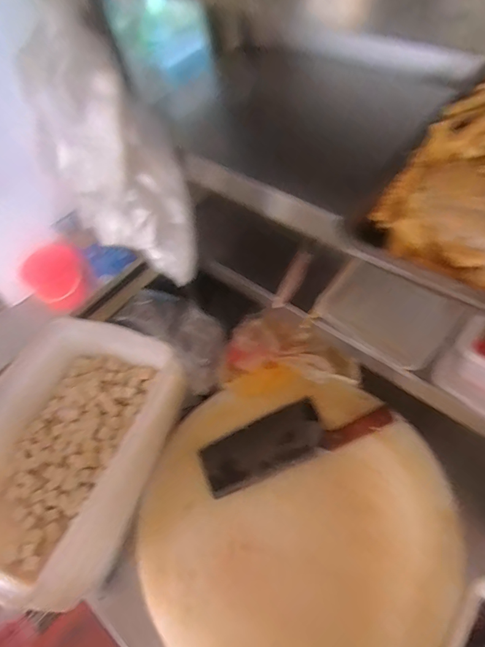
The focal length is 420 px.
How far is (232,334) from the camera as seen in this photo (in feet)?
2.531

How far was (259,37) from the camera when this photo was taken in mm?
688

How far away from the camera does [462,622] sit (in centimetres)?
49.3

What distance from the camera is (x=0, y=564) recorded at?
59.8cm

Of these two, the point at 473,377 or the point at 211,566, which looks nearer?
the point at 473,377

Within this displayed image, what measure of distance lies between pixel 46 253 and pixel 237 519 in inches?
68.74

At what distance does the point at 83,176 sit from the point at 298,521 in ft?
1.964

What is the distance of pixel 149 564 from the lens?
0.604 meters

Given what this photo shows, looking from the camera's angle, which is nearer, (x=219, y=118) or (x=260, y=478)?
(x=260, y=478)

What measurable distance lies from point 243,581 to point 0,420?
1.489ft

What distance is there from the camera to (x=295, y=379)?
71.6cm

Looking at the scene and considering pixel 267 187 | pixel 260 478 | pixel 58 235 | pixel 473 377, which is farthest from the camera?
pixel 58 235

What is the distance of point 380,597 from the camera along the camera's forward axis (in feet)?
1.800

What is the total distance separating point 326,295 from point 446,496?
0.338 metres

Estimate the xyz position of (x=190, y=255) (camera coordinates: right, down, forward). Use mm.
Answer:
(-90, -119, 733)

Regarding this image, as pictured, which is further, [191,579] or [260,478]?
[260,478]

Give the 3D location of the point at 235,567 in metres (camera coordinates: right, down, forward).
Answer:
(-0.010, 0.356, 0.606)

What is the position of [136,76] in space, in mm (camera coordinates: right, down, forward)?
(-143, -333, 565)

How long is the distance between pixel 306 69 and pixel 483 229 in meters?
0.602

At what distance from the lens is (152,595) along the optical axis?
1.915 feet

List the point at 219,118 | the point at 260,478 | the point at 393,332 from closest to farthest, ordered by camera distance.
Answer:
the point at 393,332
the point at 260,478
the point at 219,118

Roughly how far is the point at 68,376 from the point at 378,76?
33.90 inches

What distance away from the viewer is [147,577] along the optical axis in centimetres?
59.4
